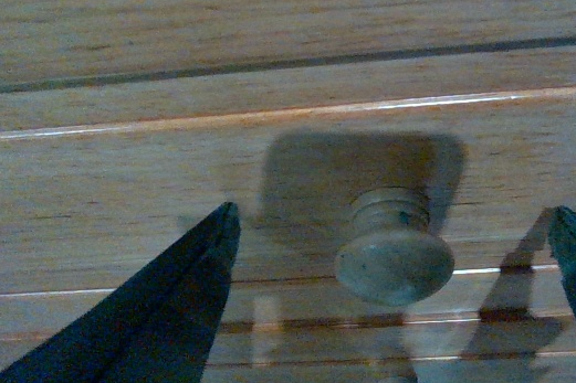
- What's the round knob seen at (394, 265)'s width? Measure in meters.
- 0.021 meters.
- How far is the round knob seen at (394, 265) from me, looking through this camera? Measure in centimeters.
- 8.8 centimeters.
